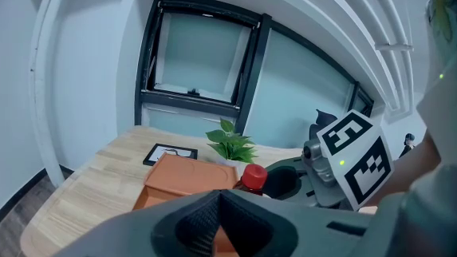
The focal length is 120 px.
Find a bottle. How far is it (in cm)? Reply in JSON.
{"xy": [252, 177], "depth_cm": 14.2}
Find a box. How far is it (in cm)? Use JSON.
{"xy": [186, 175], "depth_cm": 31.7}
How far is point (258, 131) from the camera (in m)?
1.229
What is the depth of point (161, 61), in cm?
97.9
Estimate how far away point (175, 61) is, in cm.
100.7
